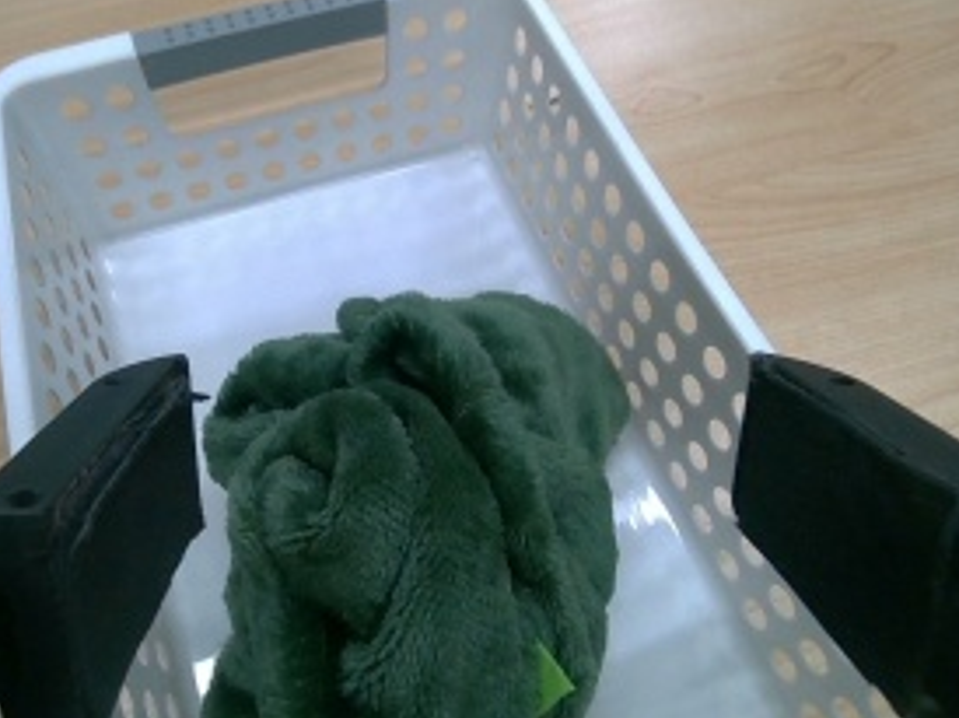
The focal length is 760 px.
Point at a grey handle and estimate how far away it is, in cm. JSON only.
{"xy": [257, 33], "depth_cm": 23.5}
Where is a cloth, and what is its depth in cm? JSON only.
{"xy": [418, 516], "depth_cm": 13.5}
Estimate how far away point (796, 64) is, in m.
0.330
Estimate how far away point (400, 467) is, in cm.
13.9
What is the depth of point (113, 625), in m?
0.075
